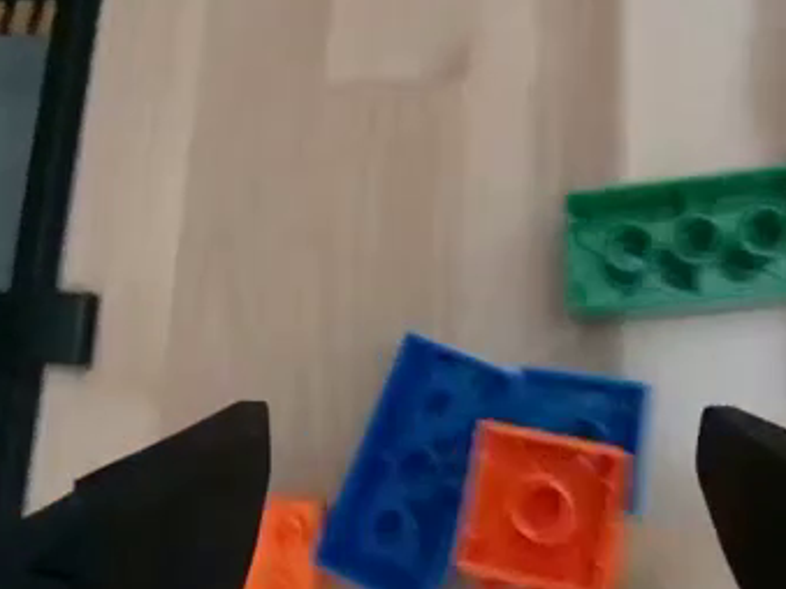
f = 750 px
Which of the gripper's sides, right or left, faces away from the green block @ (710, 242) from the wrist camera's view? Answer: left
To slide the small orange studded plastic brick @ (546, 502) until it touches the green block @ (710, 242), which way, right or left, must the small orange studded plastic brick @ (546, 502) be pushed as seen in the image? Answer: right
